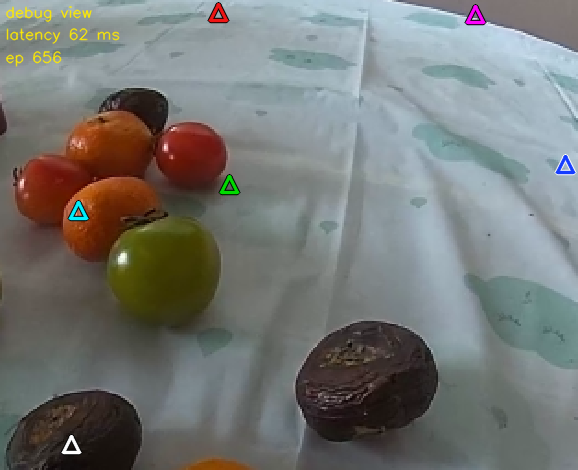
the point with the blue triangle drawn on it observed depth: 11.7 inches
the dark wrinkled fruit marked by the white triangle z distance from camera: 4.0 inches
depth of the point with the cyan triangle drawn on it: 6.8 inches
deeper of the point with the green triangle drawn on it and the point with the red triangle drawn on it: the point with the red triangle drawn on it
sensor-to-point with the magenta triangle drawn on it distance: 29.4 inches
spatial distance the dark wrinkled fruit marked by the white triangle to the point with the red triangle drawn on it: 18.4 inches
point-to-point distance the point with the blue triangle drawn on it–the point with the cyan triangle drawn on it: 11.3 inches
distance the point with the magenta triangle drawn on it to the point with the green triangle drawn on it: 27.7 inches
